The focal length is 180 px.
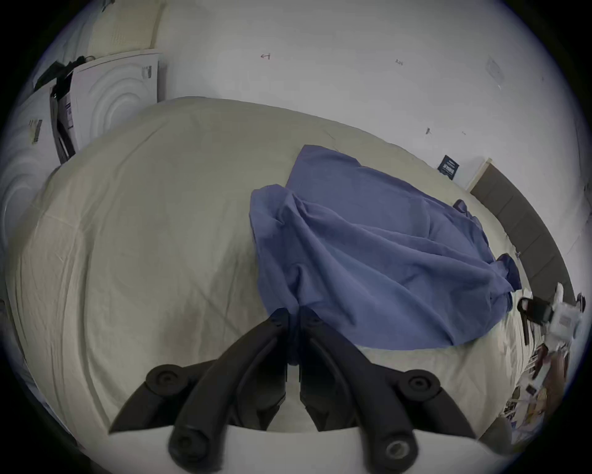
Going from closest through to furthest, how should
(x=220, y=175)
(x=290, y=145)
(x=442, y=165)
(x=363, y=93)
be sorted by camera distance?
(x=220, y=175)
(x=290, y=145)
(x=363, y=93)
(x=442, y=165)

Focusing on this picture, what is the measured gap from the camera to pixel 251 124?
38.3 centimetres

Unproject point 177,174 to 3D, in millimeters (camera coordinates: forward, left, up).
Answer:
(196, 165, 88)

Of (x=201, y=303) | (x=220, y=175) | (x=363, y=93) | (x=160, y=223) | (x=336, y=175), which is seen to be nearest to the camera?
(x=201, y=303)

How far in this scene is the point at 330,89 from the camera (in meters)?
0.657

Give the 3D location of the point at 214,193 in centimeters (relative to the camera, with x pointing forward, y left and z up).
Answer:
(18.8, 9.6, 5.2)

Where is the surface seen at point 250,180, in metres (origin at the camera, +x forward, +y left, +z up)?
(0.216, 0.060, 0.074)

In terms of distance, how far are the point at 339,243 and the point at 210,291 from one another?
13.6 cm

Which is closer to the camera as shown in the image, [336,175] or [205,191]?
[205,191]

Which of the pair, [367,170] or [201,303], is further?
[367,170]

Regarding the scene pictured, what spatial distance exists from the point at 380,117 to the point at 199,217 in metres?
1.008

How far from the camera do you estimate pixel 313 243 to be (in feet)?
0.522

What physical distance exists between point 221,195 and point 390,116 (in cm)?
99.9

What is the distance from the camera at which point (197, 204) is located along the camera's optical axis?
171mm

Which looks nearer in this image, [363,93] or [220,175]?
[220,175]

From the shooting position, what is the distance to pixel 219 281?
0.429 feet

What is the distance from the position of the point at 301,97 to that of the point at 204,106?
0.485 meters

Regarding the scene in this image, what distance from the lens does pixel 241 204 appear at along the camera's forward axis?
186mm

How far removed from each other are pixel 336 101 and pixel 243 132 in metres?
0.678

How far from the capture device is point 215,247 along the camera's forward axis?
5.78 inches

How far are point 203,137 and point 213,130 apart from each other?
0.050m

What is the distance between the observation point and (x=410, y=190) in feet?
0.991

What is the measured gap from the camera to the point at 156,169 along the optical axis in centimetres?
19.3
